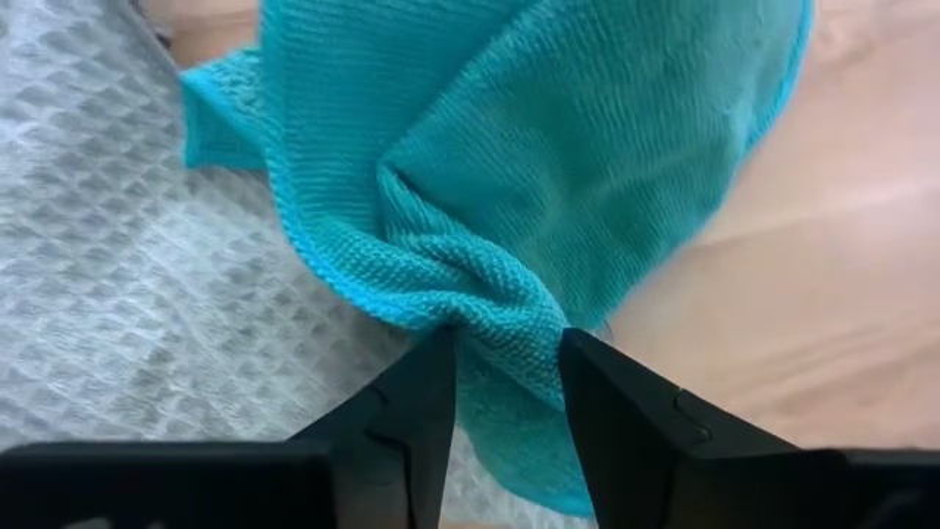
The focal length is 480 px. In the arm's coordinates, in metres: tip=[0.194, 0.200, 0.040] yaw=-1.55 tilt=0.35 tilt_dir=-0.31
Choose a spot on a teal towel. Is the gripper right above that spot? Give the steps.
Teal towel: at (492, 312)
Spot straight below the gripper: (517, 352)
Gap right in the image ≈ -0.006 m
Gap up in the image ≈ 0.009 m
Image right, in the arm's axes = (cos(yaw), sin(yaw)) = (cos(-1.55), sin(-1.55)) = (0.021, -1.000)
Image up, in the arm's axes = (-sin(yaw), cos(yaw)) = (1.000, 0.021)
Move = gap right * image right + gap up * image up = -0.006 * (0.021, -1.000) + 0.009 * (1.000, 0.021) = (0.009, 0.006) m
Target = tip + move = (0.194, 0.200) + (0.009, 0.006) = (0.203, 0.206) m
Length of the move = sqrt(0.009^2 + 0.006^2) = 0.011 m
Lined up (within 0.02 m)? 0.011 < 0.02, so yes
